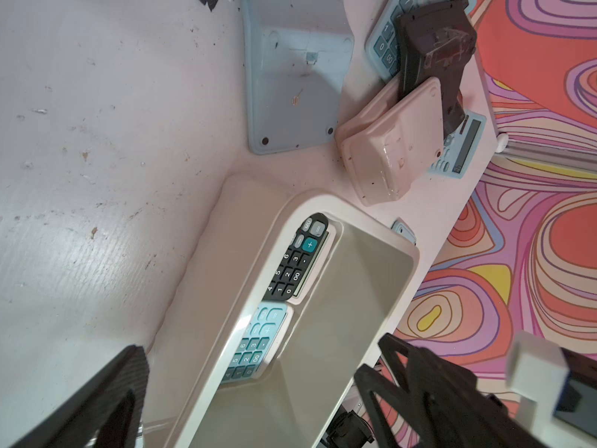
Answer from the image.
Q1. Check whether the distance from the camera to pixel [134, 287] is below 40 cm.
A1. yes

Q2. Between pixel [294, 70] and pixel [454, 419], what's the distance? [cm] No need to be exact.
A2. 26

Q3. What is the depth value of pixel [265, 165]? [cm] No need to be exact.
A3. 29

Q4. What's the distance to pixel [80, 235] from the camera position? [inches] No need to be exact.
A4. 8

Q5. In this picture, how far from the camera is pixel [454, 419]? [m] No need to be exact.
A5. 0.07

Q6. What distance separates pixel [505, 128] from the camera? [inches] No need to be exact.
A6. 27

